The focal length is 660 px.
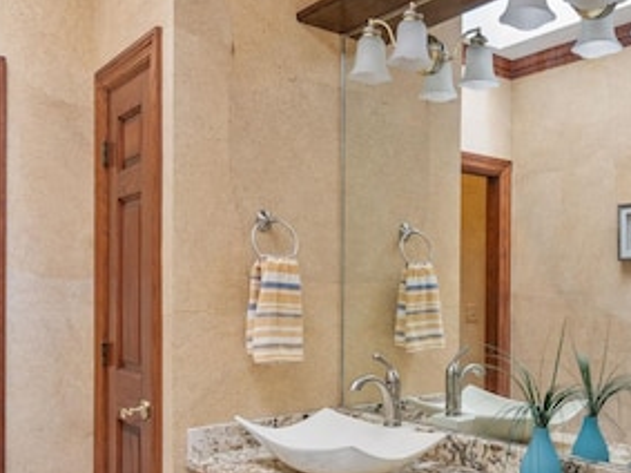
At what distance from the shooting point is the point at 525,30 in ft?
6.01

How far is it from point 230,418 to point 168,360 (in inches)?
10.7

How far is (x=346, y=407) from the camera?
7.80ft

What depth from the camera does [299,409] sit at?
7.56 feet

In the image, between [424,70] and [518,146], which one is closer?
[518,146]

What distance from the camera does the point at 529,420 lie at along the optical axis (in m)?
1.75

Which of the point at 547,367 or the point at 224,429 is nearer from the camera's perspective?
the point at 547,367

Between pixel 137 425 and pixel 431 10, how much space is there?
169 centimetres

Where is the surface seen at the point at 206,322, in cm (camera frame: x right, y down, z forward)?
(-33, 28, 216)

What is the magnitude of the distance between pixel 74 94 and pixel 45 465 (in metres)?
1.39

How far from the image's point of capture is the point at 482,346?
6.25ft

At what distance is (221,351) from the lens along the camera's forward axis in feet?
7.14

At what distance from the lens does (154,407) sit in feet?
7.12

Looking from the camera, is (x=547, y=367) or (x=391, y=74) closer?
(x=547, y=367)

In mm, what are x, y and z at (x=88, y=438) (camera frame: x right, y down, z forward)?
(-852, 788, 2680)

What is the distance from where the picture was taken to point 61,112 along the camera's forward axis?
276 centimetres

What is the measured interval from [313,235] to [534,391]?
3.27ft

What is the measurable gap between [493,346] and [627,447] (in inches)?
19.6

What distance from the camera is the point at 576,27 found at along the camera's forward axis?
5.64 ft

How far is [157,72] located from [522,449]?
5.21 ft

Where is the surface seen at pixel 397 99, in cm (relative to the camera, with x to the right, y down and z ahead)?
(30, -47, 235)
